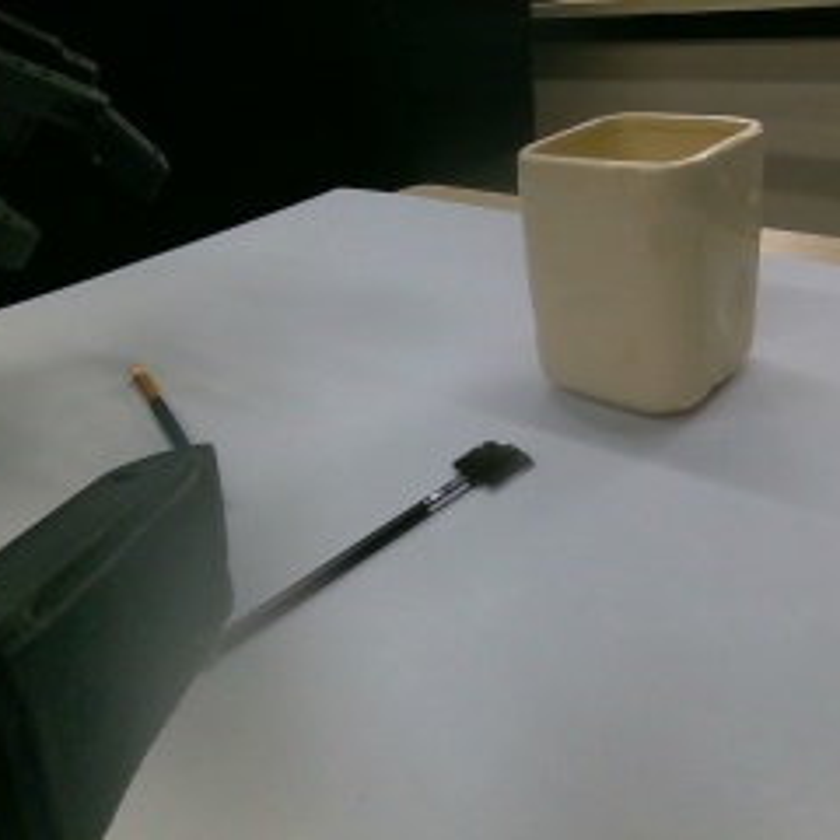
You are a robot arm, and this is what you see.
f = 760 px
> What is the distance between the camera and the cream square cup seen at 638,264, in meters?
I'd say 0.288 m.
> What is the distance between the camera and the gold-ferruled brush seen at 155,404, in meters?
I'd say 0.381 m.
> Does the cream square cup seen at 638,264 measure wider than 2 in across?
yep
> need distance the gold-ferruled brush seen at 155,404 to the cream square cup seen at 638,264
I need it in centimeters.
That's roughly 25.2 cm.
